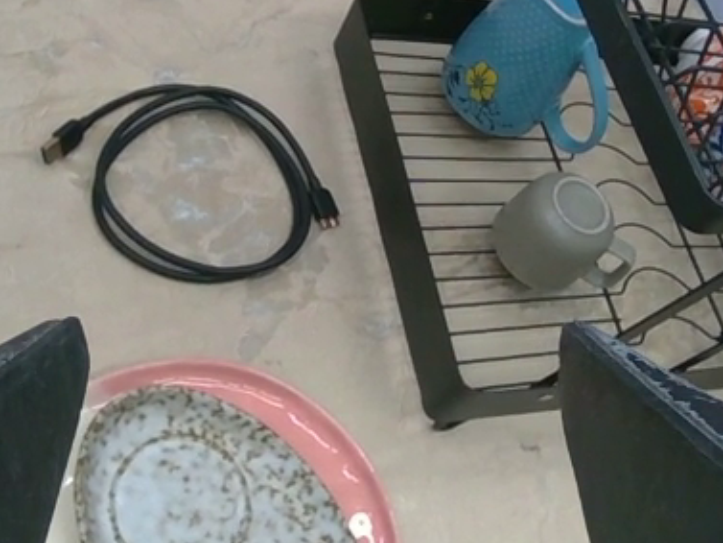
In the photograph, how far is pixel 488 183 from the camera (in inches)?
22.55

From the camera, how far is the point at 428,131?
1.889 ft

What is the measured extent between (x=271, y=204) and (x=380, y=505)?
0.190 metres

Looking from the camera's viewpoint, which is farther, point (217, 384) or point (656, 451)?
point (217, 384)

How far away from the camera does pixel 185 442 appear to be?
1.368 ft

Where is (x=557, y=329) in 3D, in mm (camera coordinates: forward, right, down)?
(527, 123, 35)

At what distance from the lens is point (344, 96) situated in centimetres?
57.5

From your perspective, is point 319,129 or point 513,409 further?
point 319,129

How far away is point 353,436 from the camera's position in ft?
1.533

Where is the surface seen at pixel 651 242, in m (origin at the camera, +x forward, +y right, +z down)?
(0.588, 0.205, -0.021)

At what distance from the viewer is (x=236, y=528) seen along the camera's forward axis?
16.08 inches

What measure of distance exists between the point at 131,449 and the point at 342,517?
0.362ft

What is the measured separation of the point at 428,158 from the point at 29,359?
1.504 feet

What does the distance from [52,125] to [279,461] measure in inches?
9.32

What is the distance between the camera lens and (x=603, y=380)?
121mm

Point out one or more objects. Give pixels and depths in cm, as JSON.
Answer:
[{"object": "grey speckled oval dish", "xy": [209, 524], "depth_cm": 40.4}, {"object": "cream-and-pink plate", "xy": [342, 449], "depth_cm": 44.9}]

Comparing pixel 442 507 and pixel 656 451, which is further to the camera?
pixel 442 507

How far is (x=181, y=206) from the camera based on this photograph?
0.492 metres
